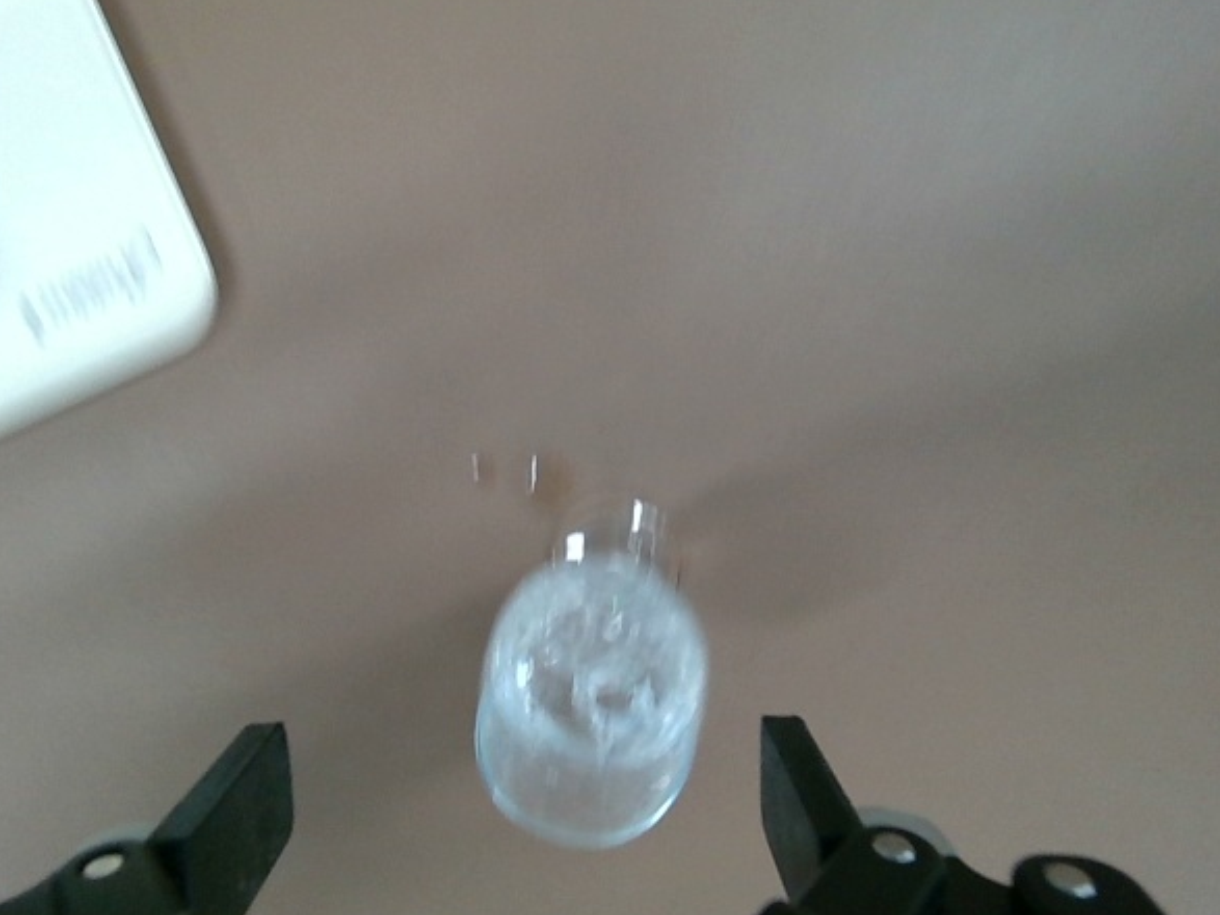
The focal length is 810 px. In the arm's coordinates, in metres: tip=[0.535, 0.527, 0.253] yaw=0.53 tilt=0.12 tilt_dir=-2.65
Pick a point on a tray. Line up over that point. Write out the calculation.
Tray: pixel (15, 190)
Where the gripper would land: (577, 602)
Offset right in the image ≈ -0.316 m
Offset up in the image ≈ 0.165 m
Image right, in the arm's axes = (cos(yaw), sin(yaw)) = (cos(0.53), sin(0.53)) = (0.863, 0.506)
Image up, in the arm's axes = (-sin(yaw), cos(yaw)) = (-0.506, 0.863)
Move = offset right × image right + offset up × image up = -0.316 × (0.863, 0.506) + 0.165 × (-0.506, 0.863) = (-0.356, -0.018) m
New position = tip + move = (0.535, 0.527) + (-0.356, -0.018) = (0.179, 0.509) m
Length of the move = √((-0.356)² + (-0.018)²) = 0.356 m
Already lined up (within 0.02 m)? 0.356 ≥ 0.02, so no
